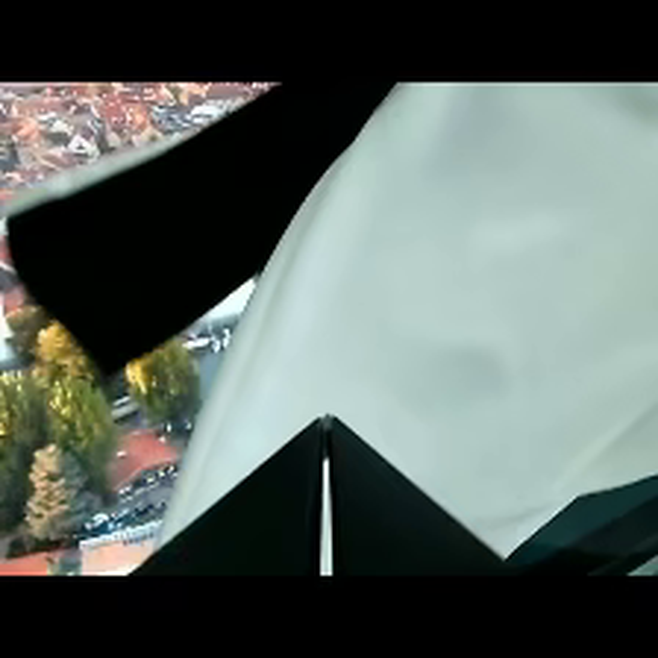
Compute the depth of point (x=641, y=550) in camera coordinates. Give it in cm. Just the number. 80.6
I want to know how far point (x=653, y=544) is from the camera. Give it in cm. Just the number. 81.7
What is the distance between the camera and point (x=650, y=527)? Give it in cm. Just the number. 82.4
